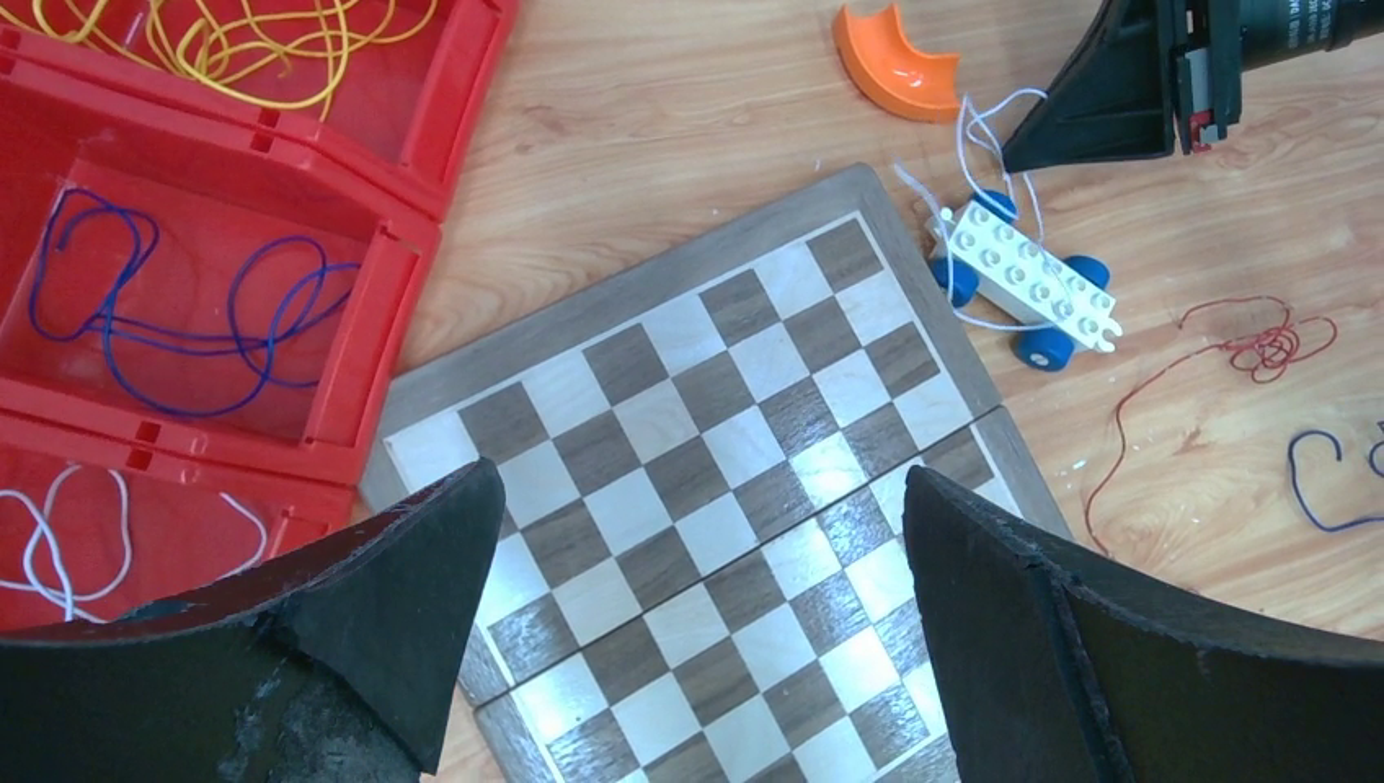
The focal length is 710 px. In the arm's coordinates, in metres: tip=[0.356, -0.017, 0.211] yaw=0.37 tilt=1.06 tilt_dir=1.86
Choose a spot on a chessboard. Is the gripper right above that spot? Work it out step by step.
Chessboard: pixel (704, 411)
Spot straight below the gripper: (646, 499)
Offset right in the image ≈ 0.027 m
Offset up in the image ≈ 0.041 m
Image right, in the arm's axes = (cos(yaw), sin(yaw)) = (cos(0.37), sin(0.37)) = (0.932, 0.362)
Image up, in the arm's axes = (-sin(yaw), cos(yaw)) = (-0.362, 0.932)
Move = offset right × image right + offset up × image up = 0.027 × (0.932, 0.362) + 0.041 × (-0.362, 0.932) = (0.010, 0.048) m
New position = tip + move = (0.356, -0.017) + (0.010, 0.048) = (0.366, 0.031) m
Distance to move = √(0.010² + 0.048²) = 0.049 m
Lined up (within 0.02 m)? 0.049 ≥ 0.02, so no
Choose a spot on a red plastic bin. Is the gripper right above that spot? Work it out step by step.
Red plastic bin: pixel (180, 167)
Spot straight below the gripper: (646, 499)
Offset right in the image ≈ -0.201 m
Offset up in the image ≈ 0.136 m
Image right, in the arm's axes = (cos(yaw), sin(yaw)) = (cos(0.37), sin(0.37)) = (0.932, 0.362)
Image up, in the arm's axes = (-sin(yaw), cos(yaw)) = (-0.362, 0.932)
Move = offset right × image right + offset up × image up = -0.201 × (0.932, 0.362) + 0.136 × (-0.362, 0.932) = (-0.237, 0.054) m
New position = tip + move = (0.356, -0.017) + (-0.237, 0.054) = (0.119, 0.037) m
Distance to move = √((-0.237)² + 0.054²) = 0.243 m
Lined up (within 0.02 m)? 0.243 ≥ 0.02, so no
